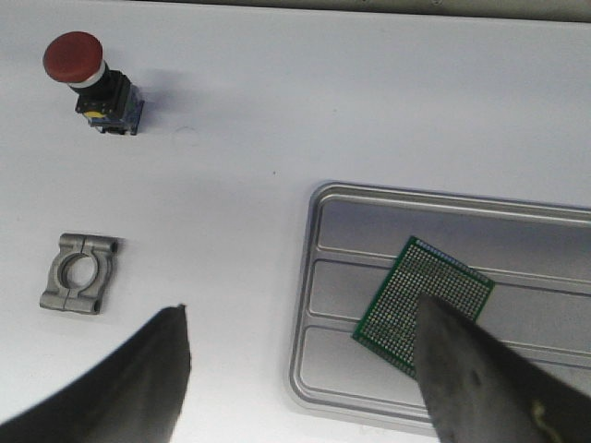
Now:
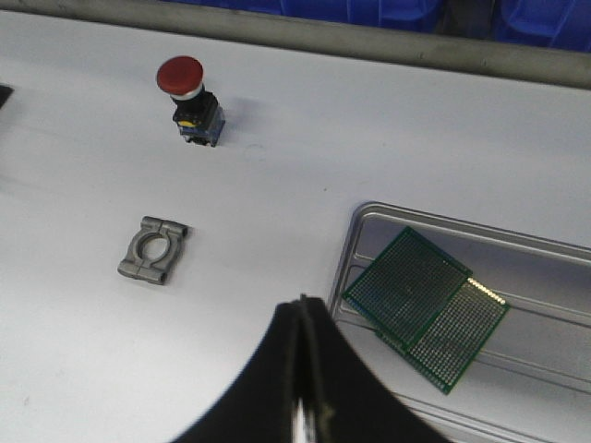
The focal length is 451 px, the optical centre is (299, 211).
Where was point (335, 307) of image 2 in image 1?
[303, 312]
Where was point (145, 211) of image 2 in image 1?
[63, 226]
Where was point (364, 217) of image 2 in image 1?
[323, 201]
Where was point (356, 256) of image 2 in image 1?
[320, 248]
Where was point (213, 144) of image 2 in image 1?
[133, 132]
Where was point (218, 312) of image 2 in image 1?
hidden
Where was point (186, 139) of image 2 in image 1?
[100, 130]
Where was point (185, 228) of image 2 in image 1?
[113, 241]
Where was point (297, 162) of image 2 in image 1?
[238, 144]
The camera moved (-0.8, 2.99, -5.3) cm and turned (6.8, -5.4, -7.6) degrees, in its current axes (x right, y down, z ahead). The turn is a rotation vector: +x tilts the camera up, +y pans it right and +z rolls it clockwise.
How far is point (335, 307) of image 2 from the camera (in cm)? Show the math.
Same point in image 1: (303, 312)
Lens distortion: small
With the camera's turn undone = (303, 312) rotated by (-6.8, 5.4, 7.6) degrees = (329, 373)
Disparity in y = 373 - 307 = 66 px
Pixels from centre = 373 - 211 = 162 px
Depth = (focal length · move down - pixels from centre · move ahead) / disparity = (451 · 2.99 - 162 · (-5.3)) / 66 = (1348.49 - (-858.6)) / 66 = 2207.09 / 66 = 33.4 cm
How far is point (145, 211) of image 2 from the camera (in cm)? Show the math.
Same point in image 1: (63, 226)
Lens distortion: small
With the camera's turn undone = (63, 226) rotated by (-6.8, 5.4, 7.6) degrees = (110, 250)
Disparity in y = 250 - 211 = 39 px
Pixels from centre = 250 - 211 = 39 px
Depth = (focal length · move down - pixels from centre · move ahead) / disparity = (451 · 2.99 - 39 · (-5.3)) / 39 = (1348.49 - (-206.7)) / 39 = 1555.19 / 39 = 39.9 cm
